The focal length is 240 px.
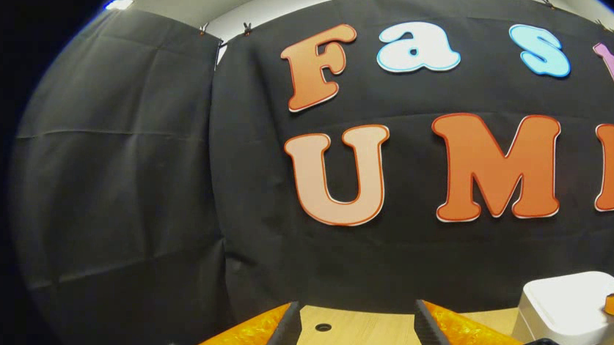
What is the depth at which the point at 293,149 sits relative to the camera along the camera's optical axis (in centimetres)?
68.5

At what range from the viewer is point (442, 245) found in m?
0.47

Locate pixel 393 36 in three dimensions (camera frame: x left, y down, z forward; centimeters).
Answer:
(-21.2, -45.3, 53.1)

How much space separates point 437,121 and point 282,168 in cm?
46.9

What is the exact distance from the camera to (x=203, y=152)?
78.1 centimetres

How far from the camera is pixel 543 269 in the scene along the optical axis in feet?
1.04

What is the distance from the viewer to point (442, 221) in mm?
475

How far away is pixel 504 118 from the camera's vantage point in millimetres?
391

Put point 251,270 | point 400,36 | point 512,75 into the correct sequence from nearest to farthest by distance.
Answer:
point 512,75
point 400,36
point 251,270

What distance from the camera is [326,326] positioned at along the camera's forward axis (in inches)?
20.05

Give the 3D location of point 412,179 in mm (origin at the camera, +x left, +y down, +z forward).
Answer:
(-248, 15, 513)

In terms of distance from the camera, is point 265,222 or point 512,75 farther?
point 265,222

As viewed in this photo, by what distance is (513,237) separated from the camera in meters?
0.38

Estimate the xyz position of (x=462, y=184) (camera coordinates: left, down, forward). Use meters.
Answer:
(-0.349, 0.020, 0.448)

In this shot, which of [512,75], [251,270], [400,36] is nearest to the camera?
[512,75]

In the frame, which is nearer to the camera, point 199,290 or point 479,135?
point 479,135

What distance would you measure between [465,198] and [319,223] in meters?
0.40

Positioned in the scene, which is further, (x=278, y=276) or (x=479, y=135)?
(x=278, y=276)

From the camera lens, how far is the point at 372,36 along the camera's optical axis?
22.27 inches

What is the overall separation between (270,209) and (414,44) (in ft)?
2.27

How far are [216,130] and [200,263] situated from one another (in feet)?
1.66

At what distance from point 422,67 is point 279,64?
465 millimetres

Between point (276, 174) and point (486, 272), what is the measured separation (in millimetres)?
685
